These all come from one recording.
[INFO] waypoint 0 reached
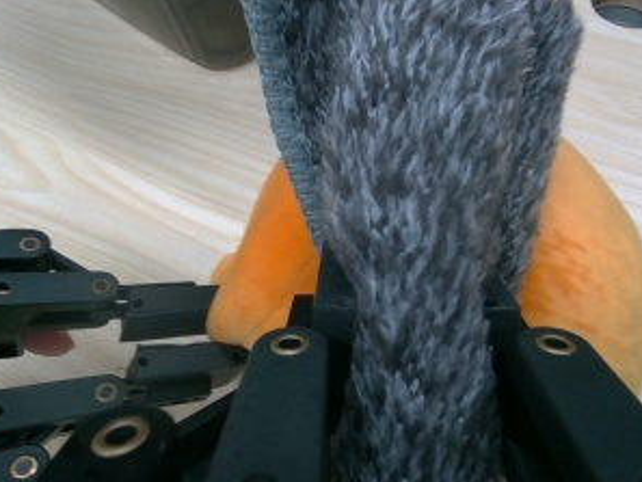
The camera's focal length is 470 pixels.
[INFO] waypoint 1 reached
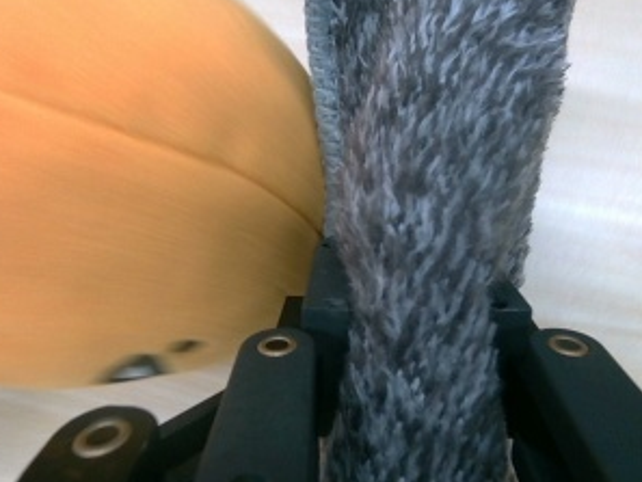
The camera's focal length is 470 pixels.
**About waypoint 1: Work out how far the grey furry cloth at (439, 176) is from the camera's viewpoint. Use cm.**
Approximately 7 cm

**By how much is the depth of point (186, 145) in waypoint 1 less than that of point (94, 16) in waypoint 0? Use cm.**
27 cm

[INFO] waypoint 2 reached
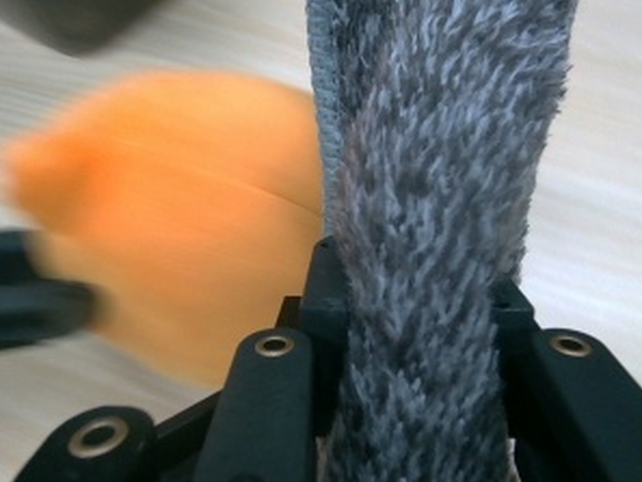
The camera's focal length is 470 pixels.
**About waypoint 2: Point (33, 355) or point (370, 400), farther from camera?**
Point (33, 355)

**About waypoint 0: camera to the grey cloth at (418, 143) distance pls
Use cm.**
Approximately 7 cm

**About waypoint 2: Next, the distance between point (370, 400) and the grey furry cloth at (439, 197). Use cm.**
Approximately 3 cm

